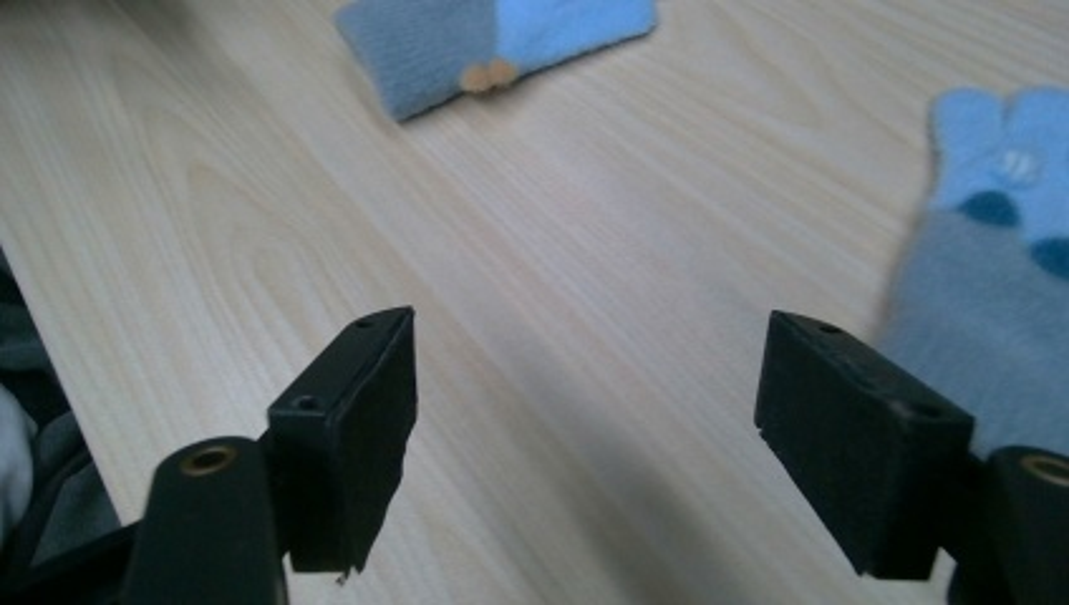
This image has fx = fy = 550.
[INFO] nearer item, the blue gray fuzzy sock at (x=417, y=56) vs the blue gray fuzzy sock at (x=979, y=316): blue gray fuzzy sock at (x=979, y=316)
